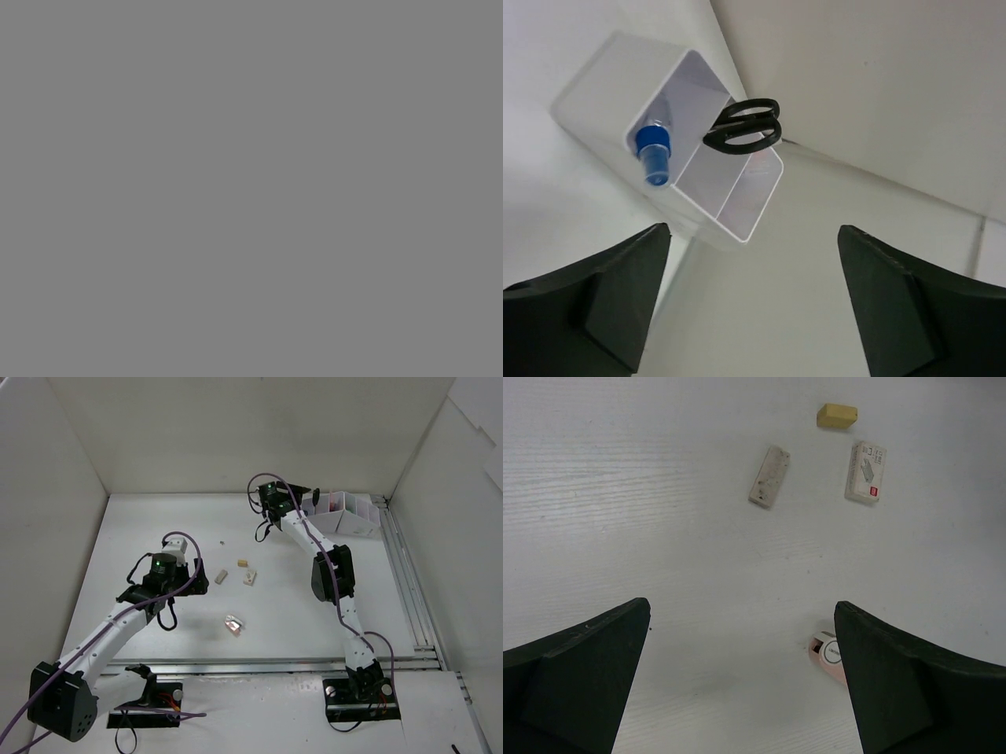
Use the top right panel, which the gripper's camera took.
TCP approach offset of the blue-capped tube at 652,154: 0.068 m.
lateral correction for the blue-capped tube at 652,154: Left by 0.066 m.
